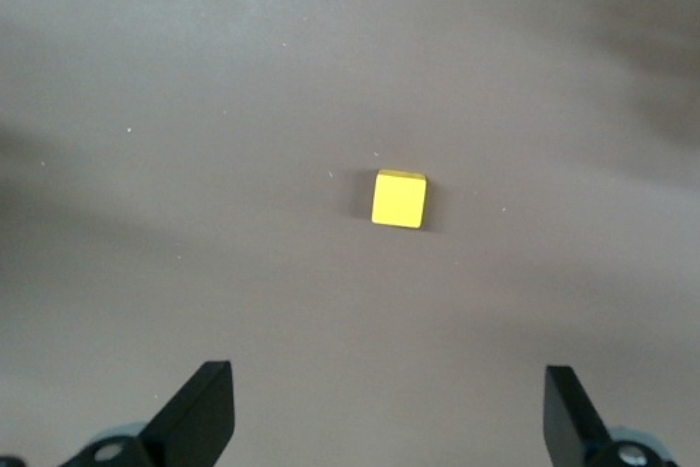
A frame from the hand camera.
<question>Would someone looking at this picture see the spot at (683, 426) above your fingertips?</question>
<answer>No.</answer>
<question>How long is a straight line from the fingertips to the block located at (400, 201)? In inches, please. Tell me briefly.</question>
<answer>That's about 14.5 in.</answer>
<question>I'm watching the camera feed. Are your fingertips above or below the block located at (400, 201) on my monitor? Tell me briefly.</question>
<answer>The fingertips appear below the block located at (400, 201) in the picture.</answer>
